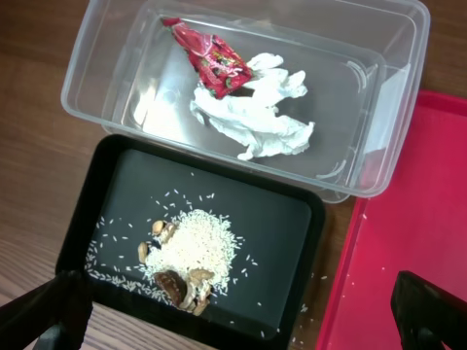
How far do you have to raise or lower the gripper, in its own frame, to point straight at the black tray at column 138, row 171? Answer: 96mm down
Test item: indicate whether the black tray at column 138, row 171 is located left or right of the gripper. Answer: Left
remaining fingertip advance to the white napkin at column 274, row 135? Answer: 265mm
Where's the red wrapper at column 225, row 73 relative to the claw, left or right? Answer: Left
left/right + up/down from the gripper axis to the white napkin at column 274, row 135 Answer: 37mm right and 42mm down
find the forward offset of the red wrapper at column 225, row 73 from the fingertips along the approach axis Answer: 308mm
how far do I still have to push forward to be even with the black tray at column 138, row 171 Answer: 284mm
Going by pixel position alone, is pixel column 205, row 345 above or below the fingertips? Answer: Below
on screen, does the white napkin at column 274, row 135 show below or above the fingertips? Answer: Above
